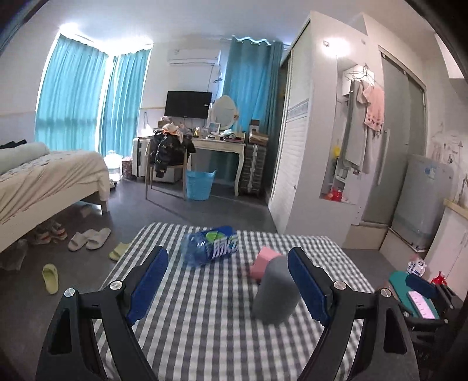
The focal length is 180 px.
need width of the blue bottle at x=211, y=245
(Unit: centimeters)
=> 6 centimeters
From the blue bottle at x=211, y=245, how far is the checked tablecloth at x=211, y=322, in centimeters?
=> 15 centimeters
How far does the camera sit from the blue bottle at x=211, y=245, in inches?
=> 13 inches
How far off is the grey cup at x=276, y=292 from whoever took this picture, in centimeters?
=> 22 centimeters
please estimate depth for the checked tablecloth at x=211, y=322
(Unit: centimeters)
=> 23 centimeters
